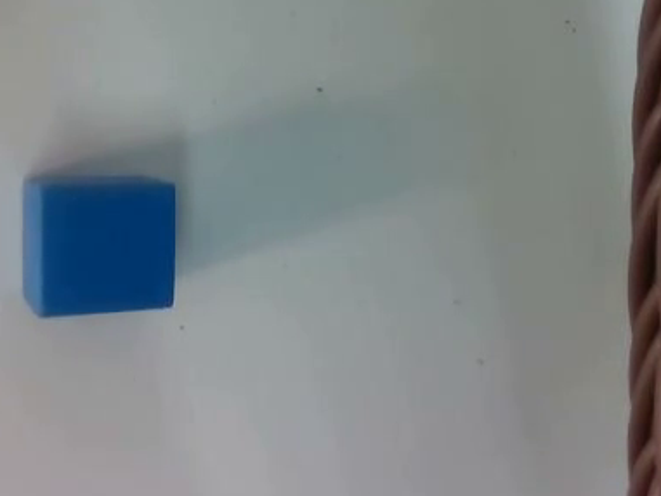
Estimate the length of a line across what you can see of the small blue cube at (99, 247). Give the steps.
Physical size ≈ 3.0 cm
Edge pixels: (99, 176), (99, 313)
Size in pixels = 313 - 176 = 137 px
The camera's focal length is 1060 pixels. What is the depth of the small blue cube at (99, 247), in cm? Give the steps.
Depth = focal length · physical size / size in pixels = 1060 · 3.0 / 137 = 23.2 cm
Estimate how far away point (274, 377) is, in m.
0.28
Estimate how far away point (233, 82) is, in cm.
27.4
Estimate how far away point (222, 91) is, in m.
0.27
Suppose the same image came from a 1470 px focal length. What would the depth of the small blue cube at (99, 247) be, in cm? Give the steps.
Depth = focal length · physical size / size in pixels = 1470 · 3.0 / 137 = 32.2 cm
